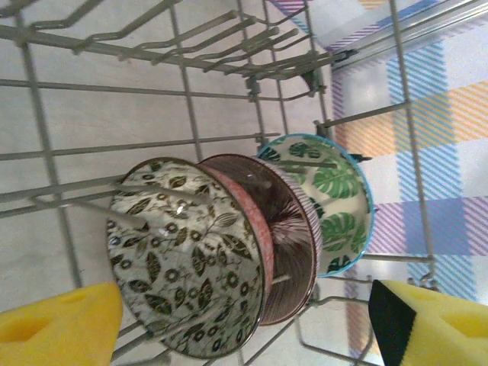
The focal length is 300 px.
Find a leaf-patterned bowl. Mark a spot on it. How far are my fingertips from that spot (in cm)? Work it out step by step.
Where the fingertips would meet: at (245, 297), depth ~ 9.3 cm
Leaf-patterned bowl: at (339, 192), depth ~ 24.8 cm
Ahead = object depth - fingertip depth = 24.8 - 9.3 = 15.5 cm
Right of the fingertips ~ 8.1 cm
Down from the fingertips ~ -2.8 cm
Straight-line distance = sqrt(ahead**2 + right**2 + down**2) = sqrt(15.5**2 + 8.1**2 + (-2.8)**2) = 17.7 cm
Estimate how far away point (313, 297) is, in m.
0.35
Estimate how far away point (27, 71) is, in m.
0.18
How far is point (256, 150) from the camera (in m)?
0.36
